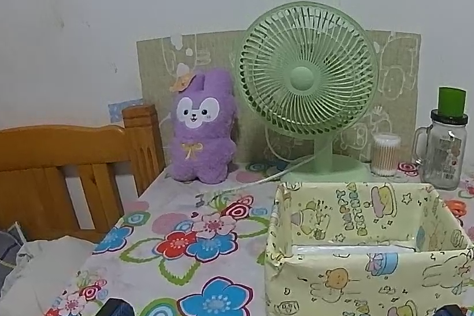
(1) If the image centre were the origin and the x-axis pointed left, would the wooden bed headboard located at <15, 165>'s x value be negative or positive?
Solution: positive
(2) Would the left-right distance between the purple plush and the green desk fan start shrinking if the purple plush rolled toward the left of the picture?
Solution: no
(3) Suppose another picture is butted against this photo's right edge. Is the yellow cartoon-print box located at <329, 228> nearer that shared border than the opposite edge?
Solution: yes
